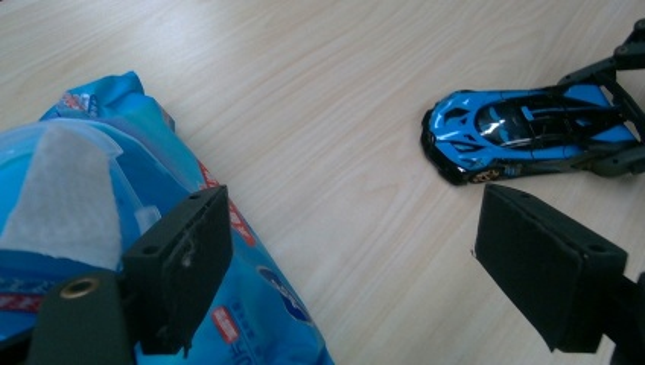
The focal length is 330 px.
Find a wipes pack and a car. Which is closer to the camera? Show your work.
Wipes pack: at (99, 168), depth ≈ 11.3 cm
Car: at (501, 133), depth ≈ 22.7 cm
Depths: 11.3 < 22.7
Closer: wipes pack
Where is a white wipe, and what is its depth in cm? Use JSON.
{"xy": [61, 224], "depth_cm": 9.9}
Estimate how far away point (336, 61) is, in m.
0.282
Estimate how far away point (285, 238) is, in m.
0.206
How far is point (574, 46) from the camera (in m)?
0.313
